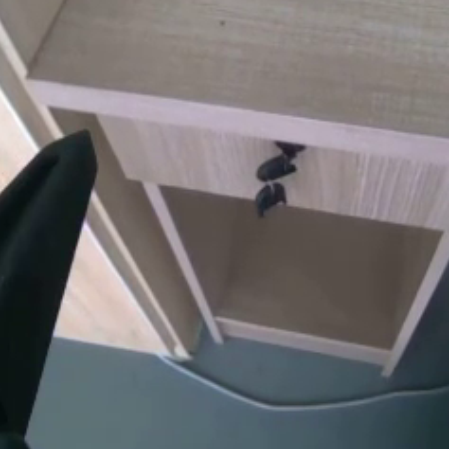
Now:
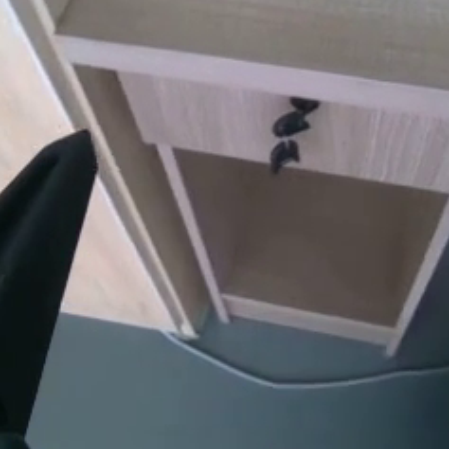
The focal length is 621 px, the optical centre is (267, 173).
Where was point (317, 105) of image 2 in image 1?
[303, 149]
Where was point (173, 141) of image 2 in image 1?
[158, 178]
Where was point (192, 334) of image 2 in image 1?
[185, 355]
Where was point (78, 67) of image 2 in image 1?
[54, 109]
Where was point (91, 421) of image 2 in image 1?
[84, 447]
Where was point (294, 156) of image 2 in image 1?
[281, 198]
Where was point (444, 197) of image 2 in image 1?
[437, 234]
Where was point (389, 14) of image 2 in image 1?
[376, 52]
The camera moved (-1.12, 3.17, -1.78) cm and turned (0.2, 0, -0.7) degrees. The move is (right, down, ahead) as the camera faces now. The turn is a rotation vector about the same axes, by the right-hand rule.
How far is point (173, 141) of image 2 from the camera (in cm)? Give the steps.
In image 1: (158, 178)
Lens distortion: small
With the camera's turn undone = (158, 178) rotated by (-0.2, 0, 0.7) degrees = (158, 179)
Disparity in y = 179 - 141 = 38 px
Pixels from centre = 179 - 173 = 6 px
Depth = (focal length * move down - pixels from centre * move ahead) / disparity = (621 * 3.17 - 6 * (-1.78)) / 38 = (1968.57 - (-10.68)) / 38 = 1979.25 / 38 = 52.1 cm
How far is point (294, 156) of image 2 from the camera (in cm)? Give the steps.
In image 1: (281, 198)
Lens distortion: small
With the camera's turn undone = (281, 198) rotated by (-0.2, 0, 0.7) degrees = (281, 200)
Disparity in y = 200 - 156 = 44 px
Pixels from centre = 200 - 173 = 27 px
Depth = (focal length * move down - pixels from centre * move ahead) / disparity = (621 * 3.17 - 27 * (-1.78)) / 44 = (1968.57 - (-48.06)) / 44 = 2016.63 / 44 = 45.8 cm
